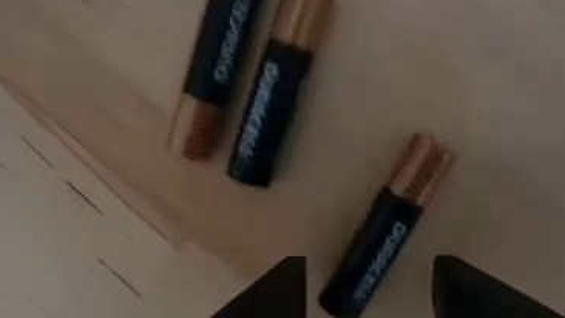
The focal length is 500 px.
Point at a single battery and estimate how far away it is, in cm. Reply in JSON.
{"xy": [382, 226], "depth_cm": 10.1}
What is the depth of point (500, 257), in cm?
10.5
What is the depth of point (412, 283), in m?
0.11
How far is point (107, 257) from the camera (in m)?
0.12
